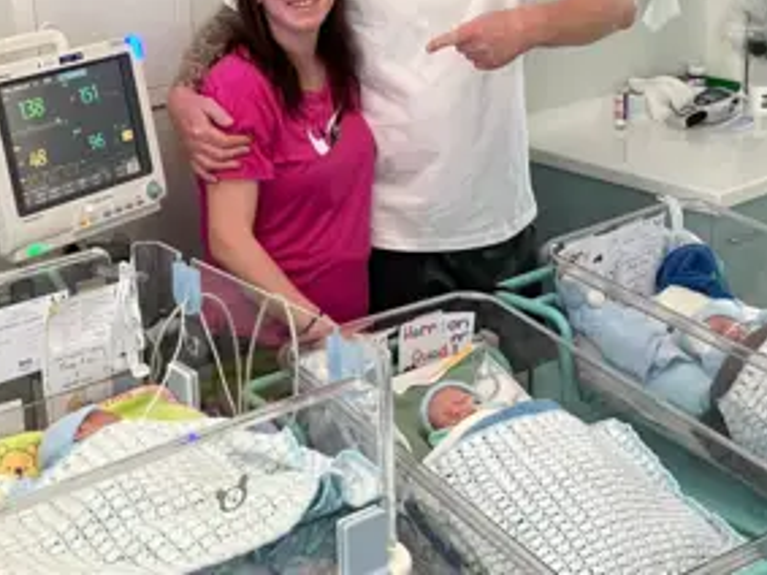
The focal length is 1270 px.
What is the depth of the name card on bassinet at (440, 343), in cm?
178.4
